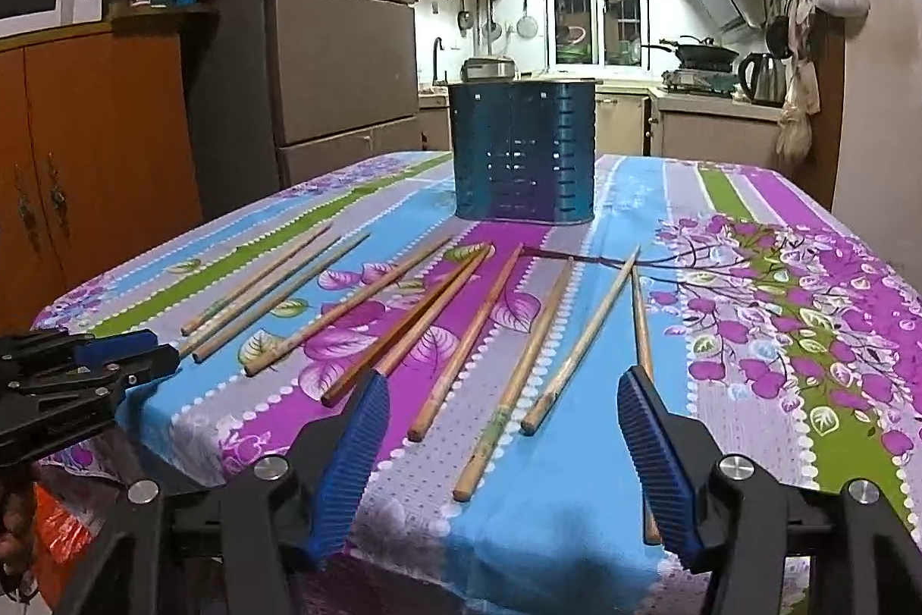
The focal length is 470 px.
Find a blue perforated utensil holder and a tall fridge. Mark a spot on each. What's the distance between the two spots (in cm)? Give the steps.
Blue perforated utensil holder: at (521, 149), depth: about 44.2 cm
Tall fridge: at (336, 1), depth: about 94.4 cm
Gap in the image plane: about 64.2 cm
Depth gap = 94.4 - 44.2 = 50.2 cm
Straight-line distance = sqrt(gap in the image plane^2 + depth gap^2) = sqrt(64.2^2 + 50.2^2) = 81.5 cm
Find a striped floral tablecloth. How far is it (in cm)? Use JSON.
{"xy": [806, 343], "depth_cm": 23.3}
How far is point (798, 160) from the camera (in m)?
1.244
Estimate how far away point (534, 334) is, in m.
0.261
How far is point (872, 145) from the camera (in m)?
1.084
